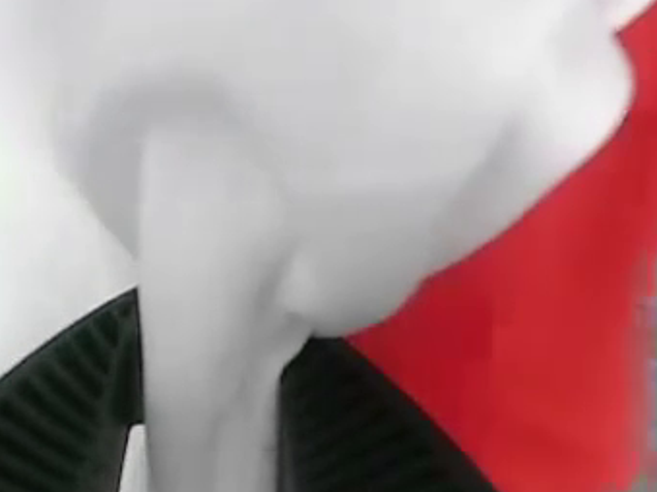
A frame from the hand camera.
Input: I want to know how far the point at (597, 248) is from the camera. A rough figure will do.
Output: Estimated at 20 centimetres.
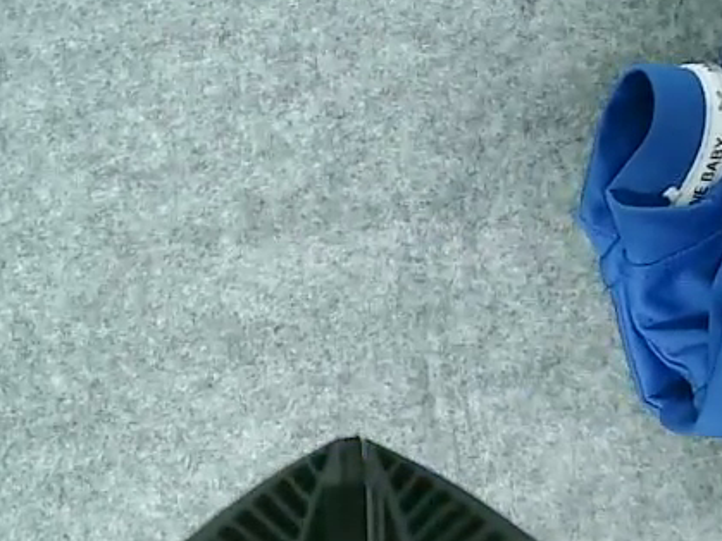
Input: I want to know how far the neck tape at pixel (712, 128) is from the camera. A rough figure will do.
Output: Estimated at 22 centimetres.
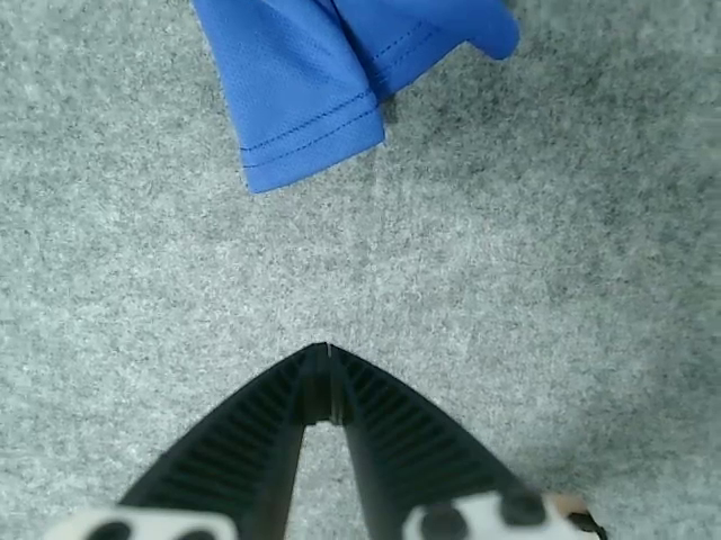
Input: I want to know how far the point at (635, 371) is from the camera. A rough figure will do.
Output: Estimated at 23 centimetres.
